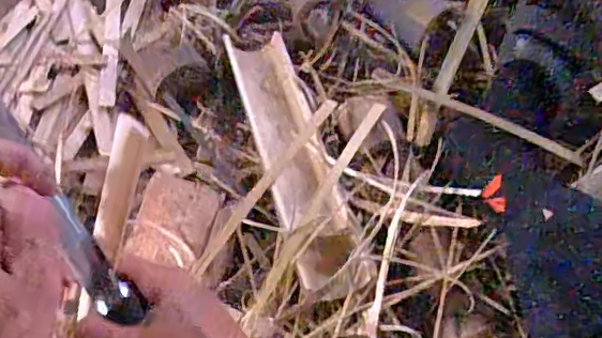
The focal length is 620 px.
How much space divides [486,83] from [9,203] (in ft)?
1.869

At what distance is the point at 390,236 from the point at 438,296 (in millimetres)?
74

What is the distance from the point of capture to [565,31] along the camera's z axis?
2.408 ft

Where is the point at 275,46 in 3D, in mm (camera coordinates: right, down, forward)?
(-33, -158, 803)

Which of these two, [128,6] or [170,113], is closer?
[170,113]

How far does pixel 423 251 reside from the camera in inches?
24.27

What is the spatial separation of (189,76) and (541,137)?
421 millimetres

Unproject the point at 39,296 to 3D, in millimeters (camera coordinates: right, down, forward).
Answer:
(-114, 55, 269)

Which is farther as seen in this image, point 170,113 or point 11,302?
point 170,113

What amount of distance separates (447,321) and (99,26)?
1.922 ft

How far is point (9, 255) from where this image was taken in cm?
27.1

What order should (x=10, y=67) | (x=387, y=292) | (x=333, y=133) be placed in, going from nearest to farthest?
(x=387, y=292)
(x=333, y=133)
(x=10, y=67)

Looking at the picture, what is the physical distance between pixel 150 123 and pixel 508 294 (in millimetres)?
453

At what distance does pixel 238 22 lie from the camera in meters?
0.852

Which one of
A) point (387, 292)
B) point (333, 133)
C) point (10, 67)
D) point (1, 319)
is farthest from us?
point (10, 67)

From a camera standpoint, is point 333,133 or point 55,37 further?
point 55,37

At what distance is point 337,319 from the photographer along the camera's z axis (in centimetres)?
57.8

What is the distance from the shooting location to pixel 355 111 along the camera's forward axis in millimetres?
720

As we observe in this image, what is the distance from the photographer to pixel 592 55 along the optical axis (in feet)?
2.374

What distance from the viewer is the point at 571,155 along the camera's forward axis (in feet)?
2.257

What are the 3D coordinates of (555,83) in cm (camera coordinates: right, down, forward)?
(29.2, -9.8, 71.3)

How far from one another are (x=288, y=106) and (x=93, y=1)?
0.338 meters

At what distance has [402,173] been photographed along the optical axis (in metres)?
0.663
